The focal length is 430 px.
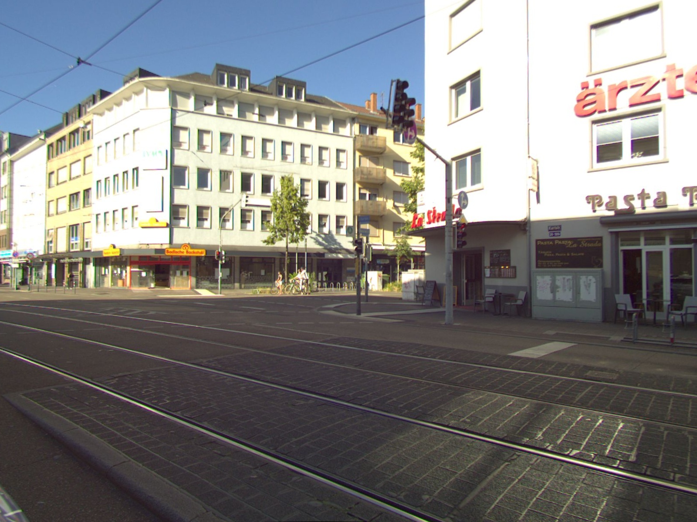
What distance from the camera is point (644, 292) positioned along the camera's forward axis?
14.1 m

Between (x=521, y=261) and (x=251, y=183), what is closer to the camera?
(x=521, y=261)

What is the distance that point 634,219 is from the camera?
538 inches

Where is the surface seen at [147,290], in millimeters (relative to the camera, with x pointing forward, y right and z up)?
(34365, -16362, -2324)

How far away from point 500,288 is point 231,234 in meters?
24.8

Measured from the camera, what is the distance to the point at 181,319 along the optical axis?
13.3 m

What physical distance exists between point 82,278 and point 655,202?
4455cm

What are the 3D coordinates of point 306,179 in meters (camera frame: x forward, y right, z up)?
(39.12, -3.85, 7.14)

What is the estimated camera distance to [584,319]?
1413 centimetres

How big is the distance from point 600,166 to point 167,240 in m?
29.2

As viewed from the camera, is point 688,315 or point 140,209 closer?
point 688,315

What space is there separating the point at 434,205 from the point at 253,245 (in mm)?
20583

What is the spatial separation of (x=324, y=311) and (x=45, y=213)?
4569 centimetres

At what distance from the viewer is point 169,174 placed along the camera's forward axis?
33430 millimetres

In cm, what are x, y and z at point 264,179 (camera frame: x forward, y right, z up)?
(3899, -766, 717)

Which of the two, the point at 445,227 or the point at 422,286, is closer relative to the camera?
the point at 445,227

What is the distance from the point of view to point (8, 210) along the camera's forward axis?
2186 inches

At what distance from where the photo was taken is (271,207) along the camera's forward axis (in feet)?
116

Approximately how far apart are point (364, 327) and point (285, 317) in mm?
3635

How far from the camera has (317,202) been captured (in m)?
39.6

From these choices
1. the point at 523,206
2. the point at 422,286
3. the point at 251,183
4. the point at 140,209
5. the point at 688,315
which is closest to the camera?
the point at 688,315

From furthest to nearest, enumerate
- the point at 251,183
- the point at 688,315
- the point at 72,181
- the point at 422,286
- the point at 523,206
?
the point at 72,181 > the point at 251,183 > the point at 422,286 > the point at 523,206 > the point at 688,315

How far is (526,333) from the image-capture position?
11.8 m
